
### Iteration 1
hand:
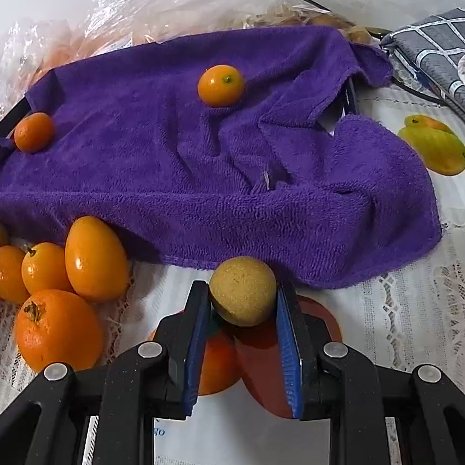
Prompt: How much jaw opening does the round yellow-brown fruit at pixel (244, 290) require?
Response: Approx. 24 mm.


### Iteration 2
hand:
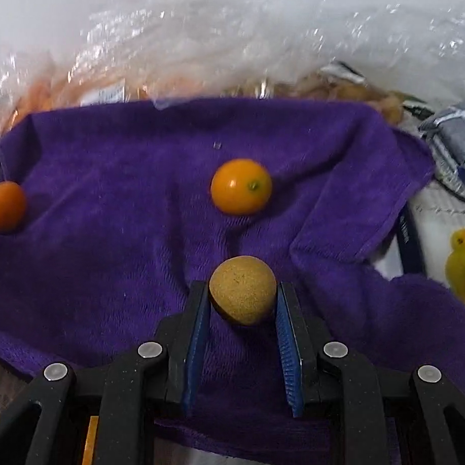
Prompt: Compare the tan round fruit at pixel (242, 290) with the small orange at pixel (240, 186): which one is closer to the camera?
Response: The tan round fruit.

